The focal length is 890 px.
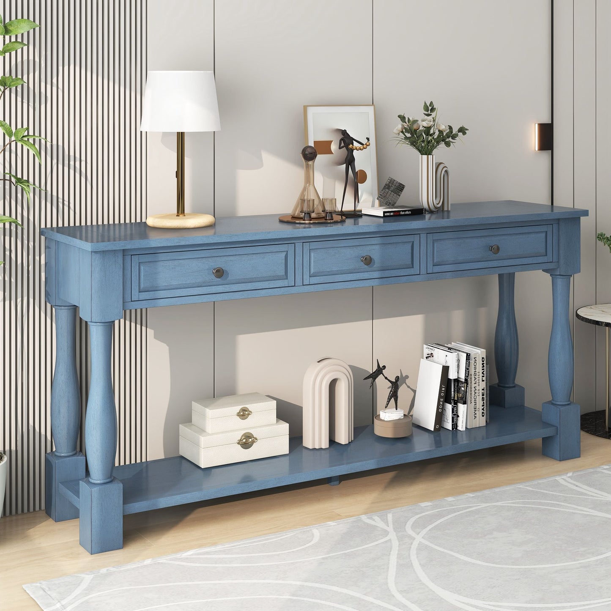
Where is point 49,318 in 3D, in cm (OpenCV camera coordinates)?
(-83, 4, 288)

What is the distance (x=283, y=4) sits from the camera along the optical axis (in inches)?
124

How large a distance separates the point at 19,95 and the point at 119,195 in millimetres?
443

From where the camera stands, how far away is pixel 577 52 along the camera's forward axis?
3801 millimetres

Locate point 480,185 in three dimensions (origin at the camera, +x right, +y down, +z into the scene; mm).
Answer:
(719, -493, 3637)

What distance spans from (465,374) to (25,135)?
177cm

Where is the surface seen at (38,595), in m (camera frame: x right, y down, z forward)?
(-0.70, 0.76, 2.33)

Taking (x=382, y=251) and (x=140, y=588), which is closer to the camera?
(x=140, y=588)

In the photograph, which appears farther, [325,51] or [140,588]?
[325,51]

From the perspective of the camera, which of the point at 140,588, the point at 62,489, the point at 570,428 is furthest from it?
the point at 570,428

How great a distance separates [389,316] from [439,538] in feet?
3.47

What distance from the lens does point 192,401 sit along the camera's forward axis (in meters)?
3.09

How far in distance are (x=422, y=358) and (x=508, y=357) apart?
1.35 ft

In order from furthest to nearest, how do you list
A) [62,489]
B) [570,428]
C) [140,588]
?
[570,428]
[62,489]
[140,588]

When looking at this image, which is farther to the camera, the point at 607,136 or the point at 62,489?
the point at 607,136

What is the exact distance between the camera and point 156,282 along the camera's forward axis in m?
2.57

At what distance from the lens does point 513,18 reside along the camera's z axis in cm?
362

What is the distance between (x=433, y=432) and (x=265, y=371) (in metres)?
0.67

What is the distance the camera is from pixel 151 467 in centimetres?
296

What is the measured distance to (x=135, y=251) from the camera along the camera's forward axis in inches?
99.2

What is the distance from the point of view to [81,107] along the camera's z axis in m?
2.86

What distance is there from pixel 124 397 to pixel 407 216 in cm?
116

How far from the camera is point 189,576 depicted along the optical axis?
244 centimetres
